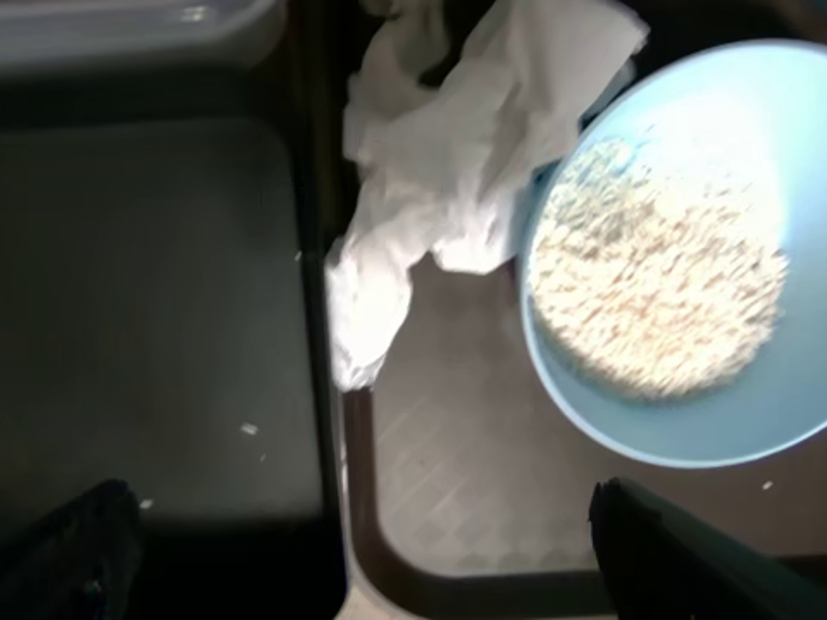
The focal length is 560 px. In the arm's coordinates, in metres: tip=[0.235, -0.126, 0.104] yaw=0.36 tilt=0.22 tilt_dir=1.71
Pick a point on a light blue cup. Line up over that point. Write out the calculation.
Light blue cup: at (796, 97)
Where the gripper would land: (346, 357)
Offset right in the picture ≈ 0.124 m
Offset up in the picture ≈ 0.078 m
Picture right, in the arm's axes = (cos(yaw), sin(yaw)) = (cos(0.36), sin(0.36)) = (0.936, 0.352)
Picture up, in the arm's axes = (-sin(yaw), cos(yaw)) = (-0.352, 0.936)
Move = offset right * picture right + offset up * picture up = 0.124 * (0.936, 0.352) + 0.078 * (-0.352, 0.936) = (0.089, 0.117) m
Target = tip + move = (0.235, -0.126) + (0.089, 0.117) = (0.324, -0.009) m
Distance to move = sqrt(0.089^2 + 0.117^2) = 0.147 m
Lined up already (within 0.02 m)? 0.147 >= 0.02, so no
